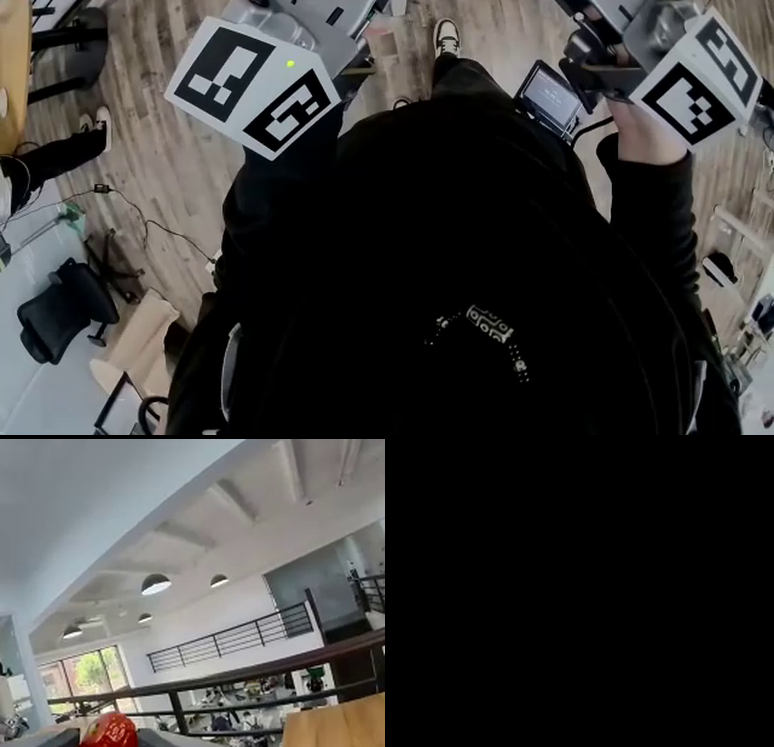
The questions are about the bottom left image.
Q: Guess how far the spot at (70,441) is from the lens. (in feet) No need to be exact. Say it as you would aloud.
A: Five feet
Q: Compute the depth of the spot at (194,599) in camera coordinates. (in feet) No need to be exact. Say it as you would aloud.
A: Twenty-one feet
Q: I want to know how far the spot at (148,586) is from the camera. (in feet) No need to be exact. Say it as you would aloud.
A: Ten feet
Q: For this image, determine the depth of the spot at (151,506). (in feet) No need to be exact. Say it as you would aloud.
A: Four feet
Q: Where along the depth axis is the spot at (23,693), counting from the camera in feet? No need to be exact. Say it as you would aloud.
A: Six feet
